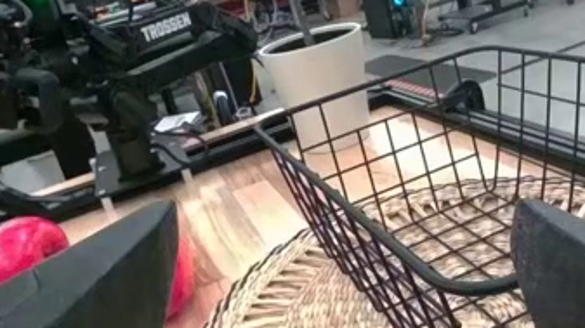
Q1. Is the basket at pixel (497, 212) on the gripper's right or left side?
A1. Right

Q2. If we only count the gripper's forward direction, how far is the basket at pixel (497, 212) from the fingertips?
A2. 30.4 cm

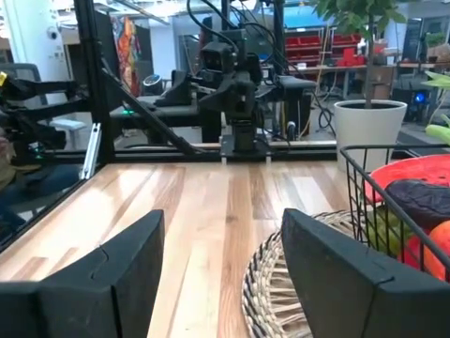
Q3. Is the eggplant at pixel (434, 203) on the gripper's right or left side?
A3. Right

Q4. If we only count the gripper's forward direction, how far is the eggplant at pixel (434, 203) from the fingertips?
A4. 15.4 cm

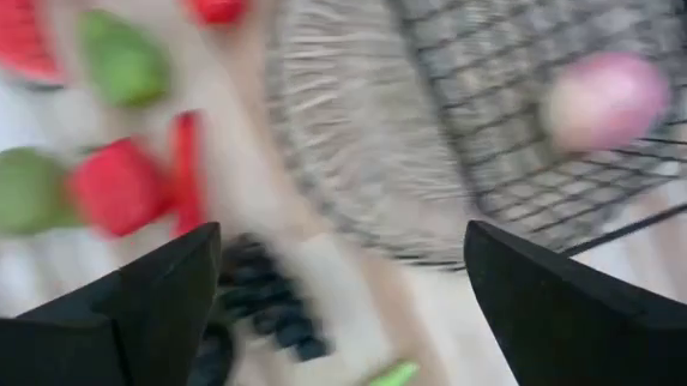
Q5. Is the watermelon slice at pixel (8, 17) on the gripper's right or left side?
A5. Left

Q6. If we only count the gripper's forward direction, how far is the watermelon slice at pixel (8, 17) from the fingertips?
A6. 31.0 cm

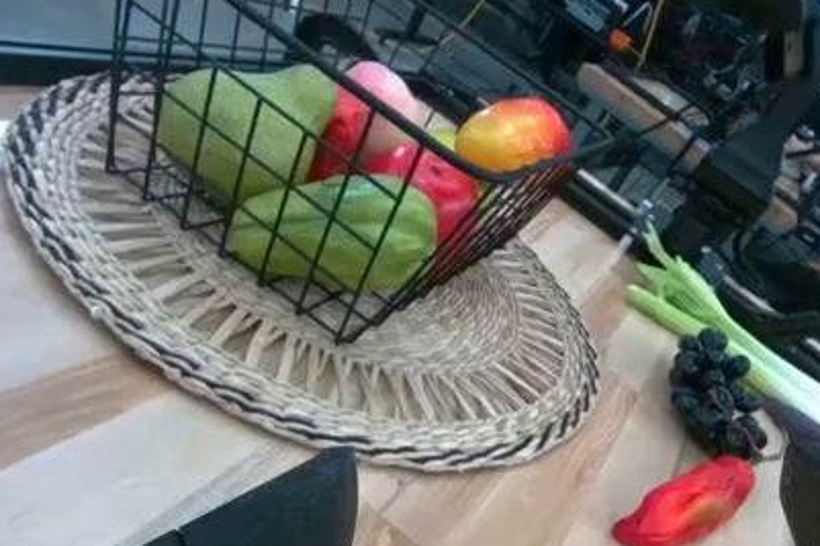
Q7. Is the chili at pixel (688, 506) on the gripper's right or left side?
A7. Right

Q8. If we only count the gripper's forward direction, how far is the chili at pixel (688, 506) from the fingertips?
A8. 21.7 cm

